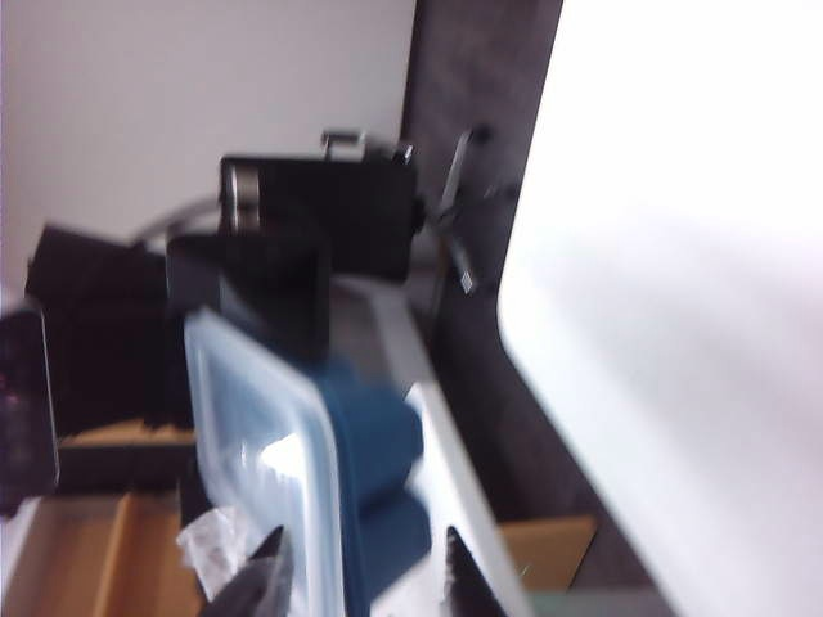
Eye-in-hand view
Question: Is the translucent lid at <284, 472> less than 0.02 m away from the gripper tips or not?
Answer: no

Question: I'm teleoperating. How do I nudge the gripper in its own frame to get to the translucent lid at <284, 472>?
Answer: left 0.026 m, down 0.031 m and forward 0.041 m

